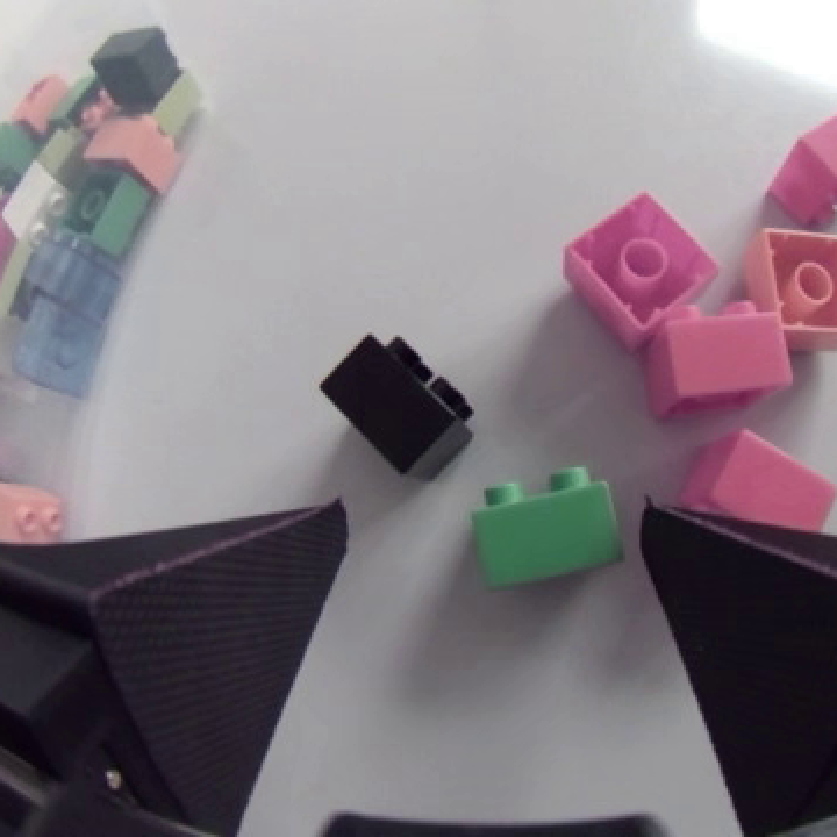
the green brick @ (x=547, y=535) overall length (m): 0.03
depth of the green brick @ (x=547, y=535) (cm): 11
